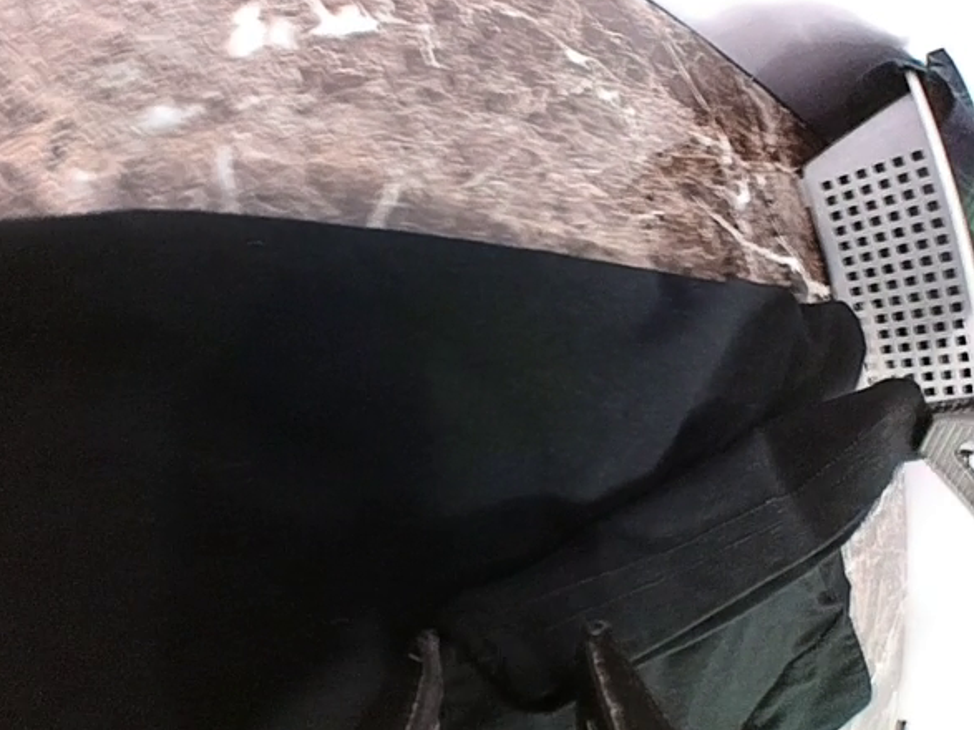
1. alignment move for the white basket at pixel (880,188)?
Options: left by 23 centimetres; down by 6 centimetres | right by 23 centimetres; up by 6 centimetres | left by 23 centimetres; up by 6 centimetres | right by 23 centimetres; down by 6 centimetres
right by 23 centimetres; up by 6 centimetres
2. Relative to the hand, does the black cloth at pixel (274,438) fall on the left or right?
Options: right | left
left
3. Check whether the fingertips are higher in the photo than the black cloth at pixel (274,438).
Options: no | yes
no
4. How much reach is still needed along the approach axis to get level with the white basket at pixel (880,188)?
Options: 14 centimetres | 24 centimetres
24 centimetres
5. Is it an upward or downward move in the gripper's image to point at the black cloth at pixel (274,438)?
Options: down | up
up
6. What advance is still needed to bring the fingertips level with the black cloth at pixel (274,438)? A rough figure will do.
2 centimetres
